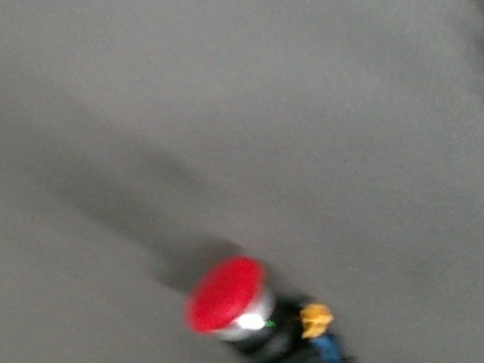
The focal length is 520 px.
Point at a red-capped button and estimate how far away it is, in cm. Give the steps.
Location: (224, 293)
Opposite edges: (191, 327), (256, 261)
Size in pixels = √((256 - 191)² + (327 - 261)²) = 93 px
Physical size ≈ 3.9 cm
Distance from the camera = focal length · physical size / size in pixels = 520 · 3.9 / 93 = 21.8 cm
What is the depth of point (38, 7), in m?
0.198
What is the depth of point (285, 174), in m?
0.209
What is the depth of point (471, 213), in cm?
20.2
